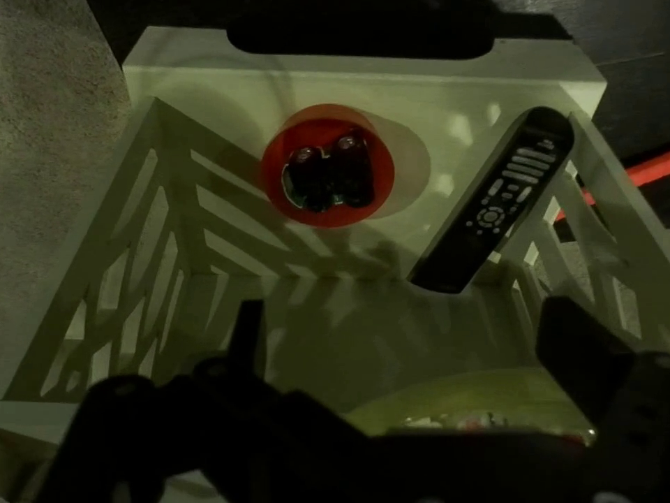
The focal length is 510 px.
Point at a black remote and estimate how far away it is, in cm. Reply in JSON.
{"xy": [539, 138], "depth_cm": 44.5}
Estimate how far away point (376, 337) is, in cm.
56.4
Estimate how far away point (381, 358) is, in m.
0.546
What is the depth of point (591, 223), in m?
0.427
